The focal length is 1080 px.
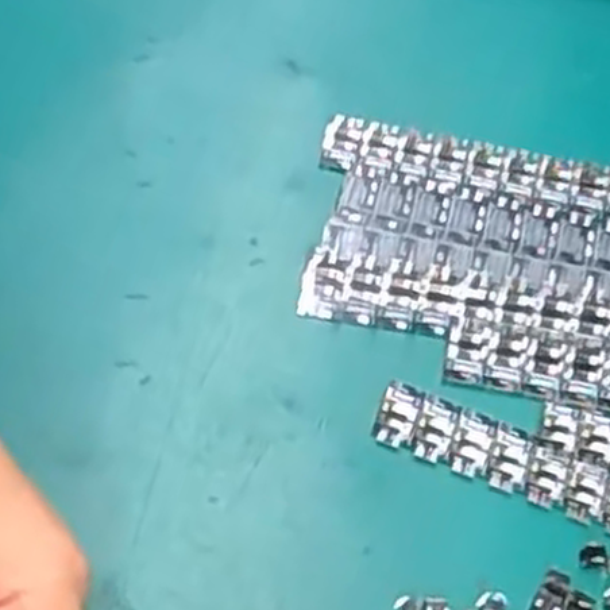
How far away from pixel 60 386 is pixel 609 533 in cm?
15.6

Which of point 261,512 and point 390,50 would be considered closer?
point 261,512

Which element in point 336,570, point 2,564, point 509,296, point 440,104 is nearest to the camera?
point 2,564

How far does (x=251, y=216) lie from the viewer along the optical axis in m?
0.330

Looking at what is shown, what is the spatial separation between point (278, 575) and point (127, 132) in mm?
148

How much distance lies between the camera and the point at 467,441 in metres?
0.303

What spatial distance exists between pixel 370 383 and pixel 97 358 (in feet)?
0.256

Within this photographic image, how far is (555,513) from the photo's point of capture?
0.295m

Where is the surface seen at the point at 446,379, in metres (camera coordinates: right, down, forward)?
(0.040, 0.022, 0.311)

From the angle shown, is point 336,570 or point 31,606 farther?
point 336,570

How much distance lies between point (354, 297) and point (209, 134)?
0.073 meters

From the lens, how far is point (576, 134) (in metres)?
0.350

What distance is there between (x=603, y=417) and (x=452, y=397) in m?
0.043

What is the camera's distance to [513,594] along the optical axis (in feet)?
0.919

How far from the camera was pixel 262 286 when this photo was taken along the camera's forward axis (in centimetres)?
32.2

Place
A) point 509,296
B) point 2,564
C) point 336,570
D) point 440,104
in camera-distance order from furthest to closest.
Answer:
point 440,104
point 509,296
point 336,570
point 2,564

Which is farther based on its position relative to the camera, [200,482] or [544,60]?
[544,60]

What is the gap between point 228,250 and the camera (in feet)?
1.063

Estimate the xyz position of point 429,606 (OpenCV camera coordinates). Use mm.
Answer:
(32, 78, 277)

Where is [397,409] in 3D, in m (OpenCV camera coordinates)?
(0.026, 0.029, 0.304)

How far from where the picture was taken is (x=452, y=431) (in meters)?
0.304

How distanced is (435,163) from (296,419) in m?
0.094

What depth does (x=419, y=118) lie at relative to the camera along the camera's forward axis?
351 mm
